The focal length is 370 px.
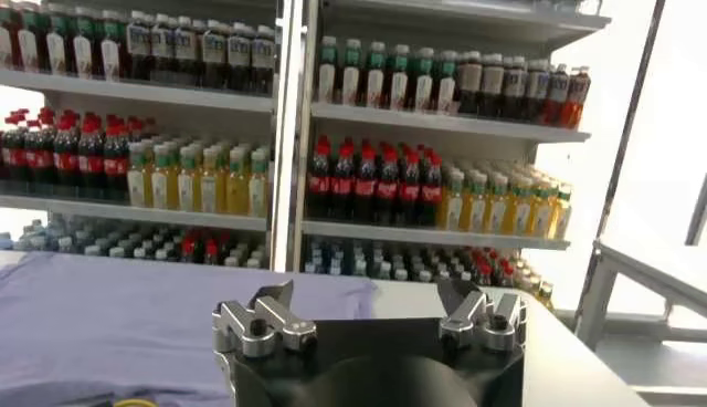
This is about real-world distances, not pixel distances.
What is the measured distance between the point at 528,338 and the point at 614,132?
1.11 m

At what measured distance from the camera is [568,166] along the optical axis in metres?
1.25

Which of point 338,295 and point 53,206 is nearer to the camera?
point 338,295

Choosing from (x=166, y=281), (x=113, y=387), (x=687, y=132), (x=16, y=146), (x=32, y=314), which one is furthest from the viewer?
(x=687, y=132)

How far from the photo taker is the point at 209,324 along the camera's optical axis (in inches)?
16.03

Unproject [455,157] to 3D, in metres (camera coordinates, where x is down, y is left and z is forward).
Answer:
(-0.137, -0.268, 1.000)

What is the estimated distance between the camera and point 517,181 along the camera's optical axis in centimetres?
83.9

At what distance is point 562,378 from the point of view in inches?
14.97

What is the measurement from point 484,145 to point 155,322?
0.90 m

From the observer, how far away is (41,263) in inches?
19.20

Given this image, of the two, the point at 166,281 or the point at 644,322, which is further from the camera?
the point at 644,322

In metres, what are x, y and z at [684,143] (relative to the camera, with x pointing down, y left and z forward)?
(-0.256, -1.299, 1.443)

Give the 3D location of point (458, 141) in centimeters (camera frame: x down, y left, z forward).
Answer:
(-18.2, -27.8, 100.2)

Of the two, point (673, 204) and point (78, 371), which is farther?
point (673, 204)

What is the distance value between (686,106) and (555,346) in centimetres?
154.4

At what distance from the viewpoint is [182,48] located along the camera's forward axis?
723 mm

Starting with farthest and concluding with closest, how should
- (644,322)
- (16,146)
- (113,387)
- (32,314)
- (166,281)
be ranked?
1. (644,322)
2. (16,146)
3. (166,281)
4. (32,314)
5. (113,387)

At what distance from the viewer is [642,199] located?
58.41 inches

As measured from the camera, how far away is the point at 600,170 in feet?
4.12

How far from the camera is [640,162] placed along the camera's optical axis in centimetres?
144.4

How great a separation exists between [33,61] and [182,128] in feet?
0.98

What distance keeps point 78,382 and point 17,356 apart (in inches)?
3.00

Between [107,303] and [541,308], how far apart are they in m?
0.55
